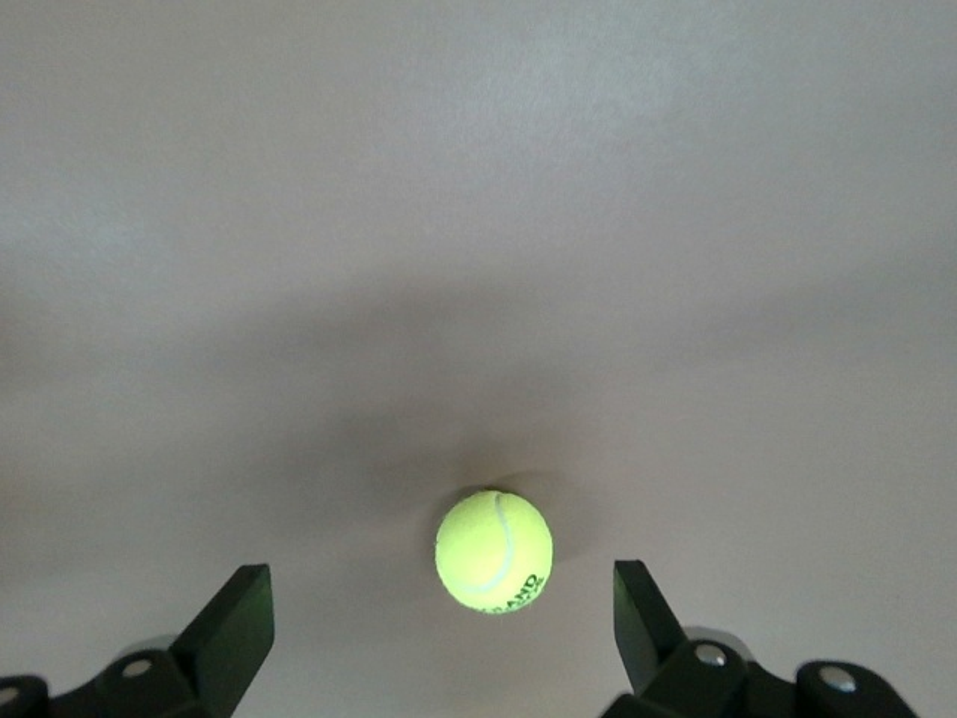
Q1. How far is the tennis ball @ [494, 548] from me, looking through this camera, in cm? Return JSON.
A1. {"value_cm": 30.5}

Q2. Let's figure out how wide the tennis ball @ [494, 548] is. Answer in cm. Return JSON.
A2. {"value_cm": 6.4}

